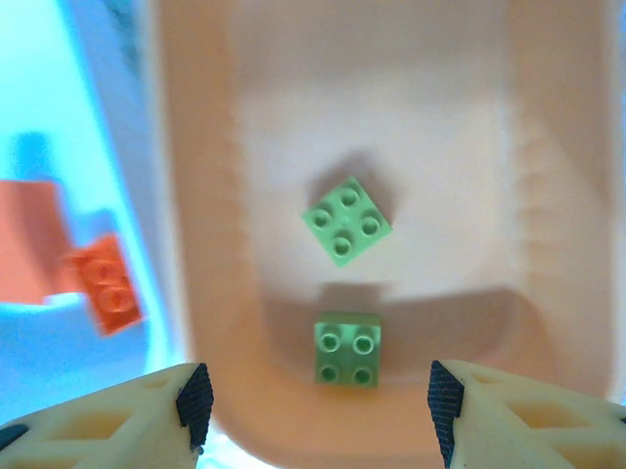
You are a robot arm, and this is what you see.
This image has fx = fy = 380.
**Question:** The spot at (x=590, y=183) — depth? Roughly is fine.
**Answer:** Roughly 138mm

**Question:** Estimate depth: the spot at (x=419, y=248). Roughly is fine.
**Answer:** Roughly 195mm

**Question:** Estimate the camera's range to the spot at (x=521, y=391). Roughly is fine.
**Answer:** Roughly 72mm

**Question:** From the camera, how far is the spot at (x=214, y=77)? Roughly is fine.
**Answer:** Roughly 181mm

